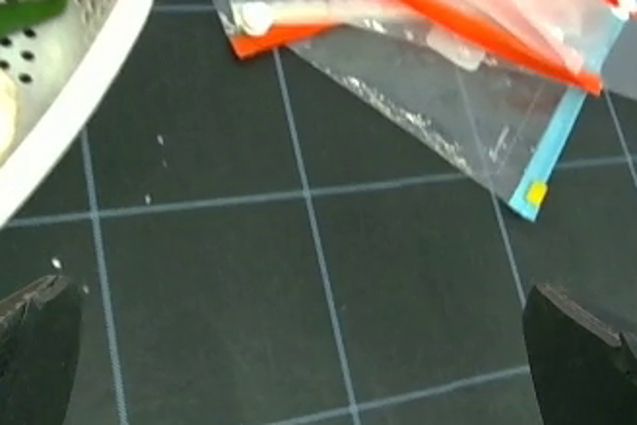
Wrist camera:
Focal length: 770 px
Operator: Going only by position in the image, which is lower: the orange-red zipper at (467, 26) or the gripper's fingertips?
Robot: The gripper's fingertips
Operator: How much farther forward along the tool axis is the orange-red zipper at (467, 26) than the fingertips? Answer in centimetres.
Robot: 27.7
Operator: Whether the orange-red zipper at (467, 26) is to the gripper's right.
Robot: Yes
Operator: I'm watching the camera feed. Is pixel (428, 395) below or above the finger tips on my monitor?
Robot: Below
